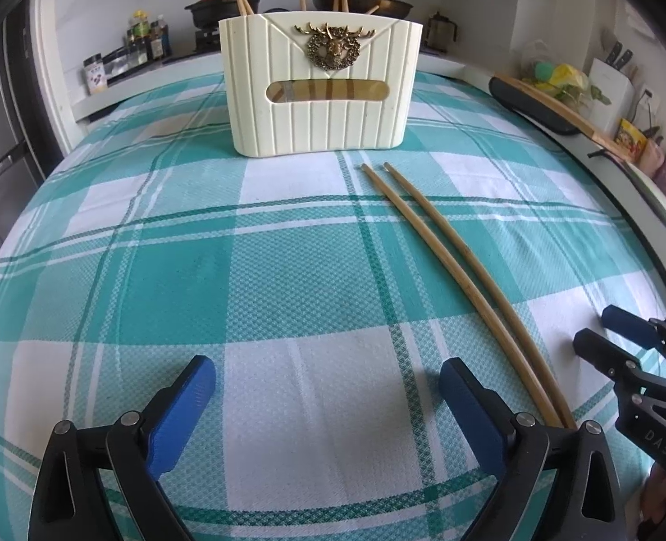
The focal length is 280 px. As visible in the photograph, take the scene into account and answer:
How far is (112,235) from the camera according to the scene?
157mm

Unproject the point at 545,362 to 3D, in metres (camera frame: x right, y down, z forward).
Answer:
(0.116, 0.048, 0.112)

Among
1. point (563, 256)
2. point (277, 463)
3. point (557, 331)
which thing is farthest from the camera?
point (563, 256)

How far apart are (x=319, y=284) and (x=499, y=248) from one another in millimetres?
126

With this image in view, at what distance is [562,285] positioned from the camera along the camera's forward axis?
150 millimetres

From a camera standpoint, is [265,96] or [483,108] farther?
[483,108]

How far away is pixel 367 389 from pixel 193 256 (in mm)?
119

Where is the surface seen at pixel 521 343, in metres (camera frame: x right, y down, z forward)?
(0.102, 0.038, 0.122)

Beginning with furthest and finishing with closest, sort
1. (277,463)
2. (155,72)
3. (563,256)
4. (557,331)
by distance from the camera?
(155,72)
(563,256)
(557,331)
(277,463)

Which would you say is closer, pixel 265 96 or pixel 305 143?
pixel 265 96

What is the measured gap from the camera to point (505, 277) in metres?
0.151

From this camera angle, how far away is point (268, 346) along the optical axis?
118mm

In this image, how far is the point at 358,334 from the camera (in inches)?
4.86

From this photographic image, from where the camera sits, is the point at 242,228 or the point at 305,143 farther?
the point at 305,143

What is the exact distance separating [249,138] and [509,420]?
9.48 inches

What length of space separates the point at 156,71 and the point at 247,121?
514 millimetres

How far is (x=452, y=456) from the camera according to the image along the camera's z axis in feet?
0.289

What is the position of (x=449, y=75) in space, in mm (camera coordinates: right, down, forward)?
(305, -513, 550)

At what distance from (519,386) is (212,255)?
18.1cm

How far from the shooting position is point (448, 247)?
0.534 feet

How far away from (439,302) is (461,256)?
0.133ft

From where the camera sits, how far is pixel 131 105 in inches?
15.63

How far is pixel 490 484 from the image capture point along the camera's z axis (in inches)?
3.08
